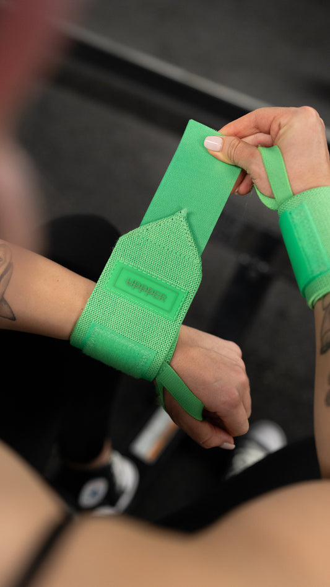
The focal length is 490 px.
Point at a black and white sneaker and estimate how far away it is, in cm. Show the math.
Position in the image: (99, 486)
Opposite edges: (58, 491), (138, 481)
Size in pixels = sqrt((138 - 58)**2 + (491 - 481)**2) = 81 px
True size ~ 11.9 cm
Depth = focal length * true size / size in pixels = 490 * 11.9 / 81 = 72.0 cm
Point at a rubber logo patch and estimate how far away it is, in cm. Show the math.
Position in the image: (145, 290)
Opposite edges: (110, 274), (180, 306)
Size in pixels = sqrt((180 - 110)**2 + (306 - 274)**2) = 77 px
True size ~ 7.0 cm
Depth = focal length * true size / size in pixels = 490 * 7.0 / 77 = 44.5 cm
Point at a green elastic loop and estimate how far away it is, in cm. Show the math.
Position in the image: (275, 177)
Opposite edges: (272, 147), (278, 208)
Size in pixels = sqrt((278 - 272)**2 + (208 - 147)**2) = 61 px
True size ~ 6.0 cm
Depth = focal length * true size / size in pixels = 490 * 6.0 / 61 = 48.2 cm
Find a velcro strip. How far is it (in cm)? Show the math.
Position in the image: (117, 351)
Opposite edges: (85, 335), (149, 366)
Size in pixels = sqrt((149 - 85)**2 + (366 - 335)**2) = 71 px
True size ~ 6.5 cm
Depth = focal length * true size / size in pixels = 490 * 6.5 / 71 = 44.9 cm
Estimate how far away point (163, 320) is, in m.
0.45
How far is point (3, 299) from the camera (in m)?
0.45
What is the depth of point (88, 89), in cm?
55.4
